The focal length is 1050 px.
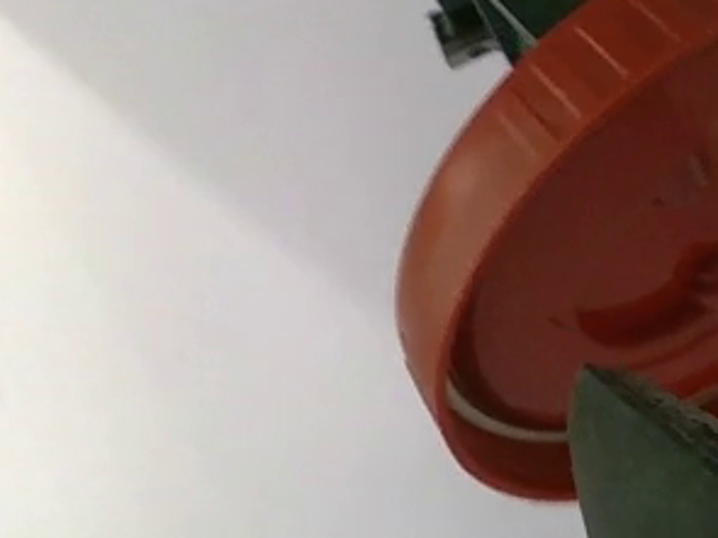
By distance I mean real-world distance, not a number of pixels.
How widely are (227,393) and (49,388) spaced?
7.09 inches

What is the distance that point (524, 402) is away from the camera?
0.679 ft

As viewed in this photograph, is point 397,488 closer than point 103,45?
Yes

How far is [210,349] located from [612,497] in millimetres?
707

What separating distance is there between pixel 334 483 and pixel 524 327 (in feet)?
1.92

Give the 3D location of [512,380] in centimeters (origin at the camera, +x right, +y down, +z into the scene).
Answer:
(2.9, 2.1, 20.1)

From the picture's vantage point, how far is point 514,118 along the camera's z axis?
155 mm

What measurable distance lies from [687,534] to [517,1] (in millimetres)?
130

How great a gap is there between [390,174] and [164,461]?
29.0 cm

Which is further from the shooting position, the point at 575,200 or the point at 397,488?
the point at 397,488

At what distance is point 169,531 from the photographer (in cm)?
81.5

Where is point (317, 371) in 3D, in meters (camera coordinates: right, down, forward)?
(-0.032, 0.076, 0.782)

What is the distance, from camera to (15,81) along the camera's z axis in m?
0.96

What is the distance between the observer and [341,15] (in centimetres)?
81.6

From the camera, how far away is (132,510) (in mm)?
833

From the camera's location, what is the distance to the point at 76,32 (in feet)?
3.05

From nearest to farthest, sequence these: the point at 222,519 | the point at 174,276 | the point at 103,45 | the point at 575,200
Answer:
the point at 575,200 < the point at 222,519 < the point at 174,276 < the point at 103,45

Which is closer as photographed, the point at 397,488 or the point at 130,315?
the point at 397,488

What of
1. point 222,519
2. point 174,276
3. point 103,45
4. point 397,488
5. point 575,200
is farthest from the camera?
point 103,45

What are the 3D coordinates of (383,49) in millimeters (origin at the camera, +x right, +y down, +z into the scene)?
(17, -166, 798)

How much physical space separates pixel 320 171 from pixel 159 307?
177 mm

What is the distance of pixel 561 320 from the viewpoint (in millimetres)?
198

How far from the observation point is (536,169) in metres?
0.15
